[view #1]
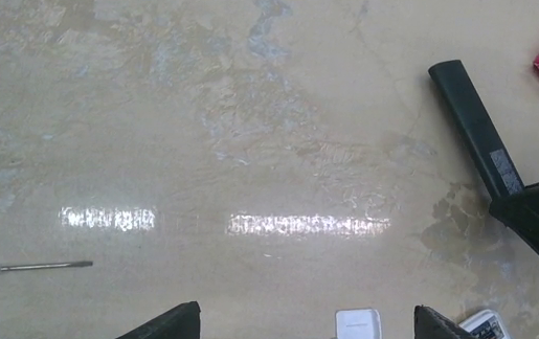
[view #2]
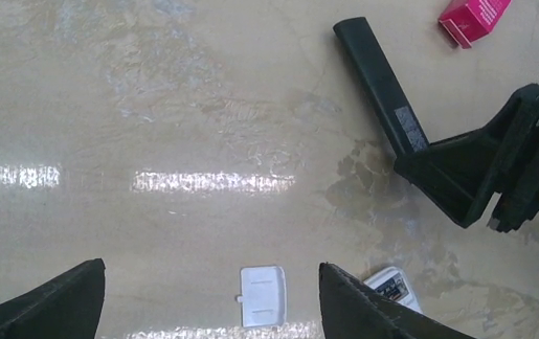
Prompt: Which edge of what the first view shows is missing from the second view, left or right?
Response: left

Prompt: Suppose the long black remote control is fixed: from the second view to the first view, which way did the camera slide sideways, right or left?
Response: left

